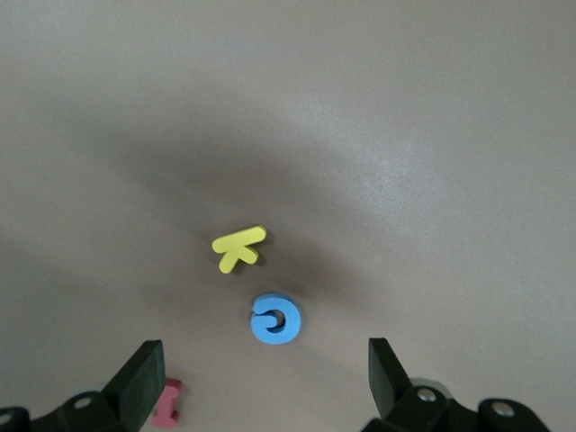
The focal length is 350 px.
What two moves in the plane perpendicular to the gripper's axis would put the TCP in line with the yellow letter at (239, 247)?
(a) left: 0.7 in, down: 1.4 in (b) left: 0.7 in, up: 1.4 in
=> b
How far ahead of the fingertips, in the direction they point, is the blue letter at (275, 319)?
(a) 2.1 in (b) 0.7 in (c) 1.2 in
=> a
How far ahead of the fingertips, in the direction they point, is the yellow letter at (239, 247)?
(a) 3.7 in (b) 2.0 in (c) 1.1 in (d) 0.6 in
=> b
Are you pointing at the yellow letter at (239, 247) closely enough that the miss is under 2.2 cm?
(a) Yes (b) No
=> b
